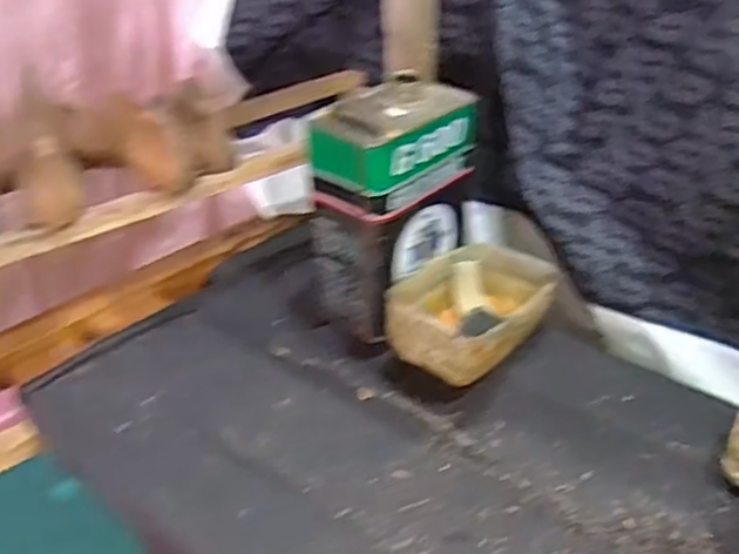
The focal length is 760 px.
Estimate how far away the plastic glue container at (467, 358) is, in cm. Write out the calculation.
Endpoints: (384, 304), (552, 304)
True size ≈ 18.2 cm
Size in pixels = 552 − 384 = 168 px
Distance from the camera = focal length × true size / size in pixels = 760 × 18.2 / 168 = 82.3 cm
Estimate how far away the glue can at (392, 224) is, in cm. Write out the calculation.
Endpoints: (382, 82), (382, 341)
True size ≈ 28.5 cm
Size in pixels = 341 − 82 = 259 px
Distance from the camera = focal length × true size / size in pixels = 760 × 28.5 / 259 = 83.6 cm
